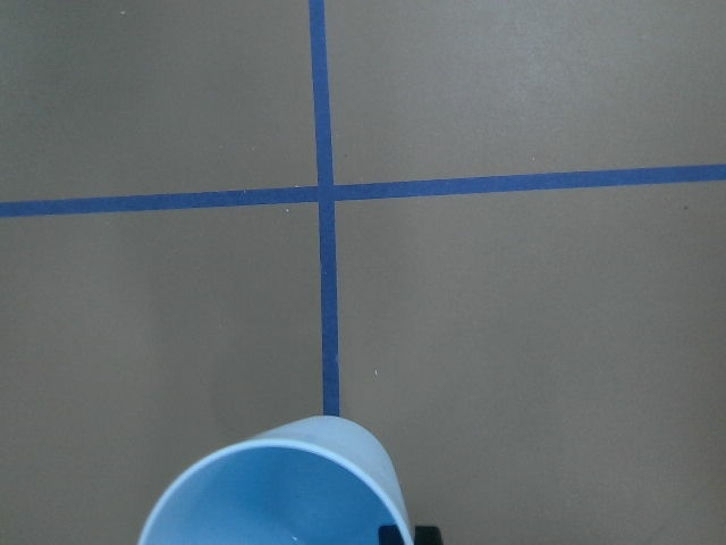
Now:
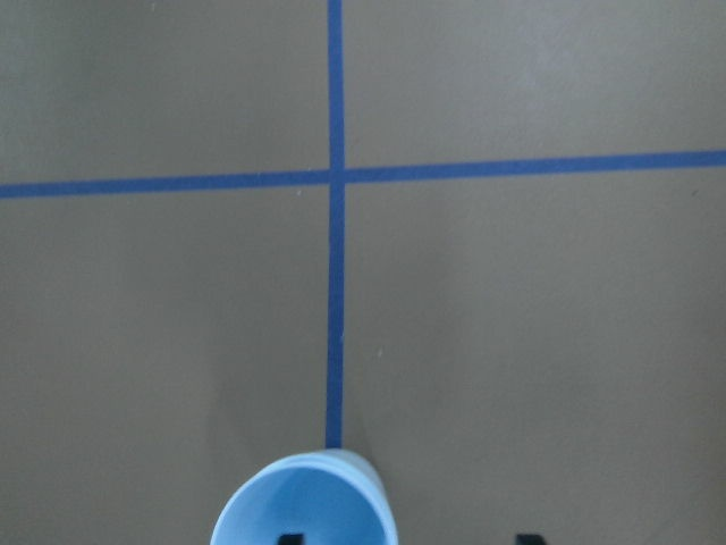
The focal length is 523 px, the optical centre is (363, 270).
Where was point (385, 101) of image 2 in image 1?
[373, 114]
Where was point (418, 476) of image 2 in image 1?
[414, 495]
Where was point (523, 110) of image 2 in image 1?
[515, 124]
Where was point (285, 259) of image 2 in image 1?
[275, 280]
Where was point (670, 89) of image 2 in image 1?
[661, 102]
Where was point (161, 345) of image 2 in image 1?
[150, 371]
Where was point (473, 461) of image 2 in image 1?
[468, 479]
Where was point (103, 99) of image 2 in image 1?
[76, 111]
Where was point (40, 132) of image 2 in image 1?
[9, 147]
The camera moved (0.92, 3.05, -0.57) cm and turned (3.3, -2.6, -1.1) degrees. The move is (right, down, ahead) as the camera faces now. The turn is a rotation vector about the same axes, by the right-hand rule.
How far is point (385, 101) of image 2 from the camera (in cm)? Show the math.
In image 1: (373, 114)
Lens distortion: small
Corrected for the turn = (373, 114) rotated by (-3.3, 2.6, 1.1) degrees = (399, 146)
Parallax in y = 146 - 101 = 45 px
Pixels from centre = 146 - 270 = -124 px
Depth = (focal length × move down - pixels from centre × move ahead) / parallax = (523 × 3.05 - (-124) × (-0.57)) / 45 = (1595.15 - 70.68) / 45 = 1524.47 / 45 = 33.9 cm
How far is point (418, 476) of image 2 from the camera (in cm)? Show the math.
In image 1: (414, 495)
Lens distortion: small
Corrected for the turn = (414, 495) rotated by (-3.3, 2.6, 1.1) degrees = (435, 534)
Parallax in y = 534 - 476 = 58 px
Pixels from centre = 534 - 270 = 264 px
Depth = (focal length × move down - pixels from centre × move ahead) / parallax = (523 × 3.05 - 264 × (-0.57)) / 58 = (1595.15 - (-150.48)) / 58 = 1745.63 / 58 = 30.1 cm
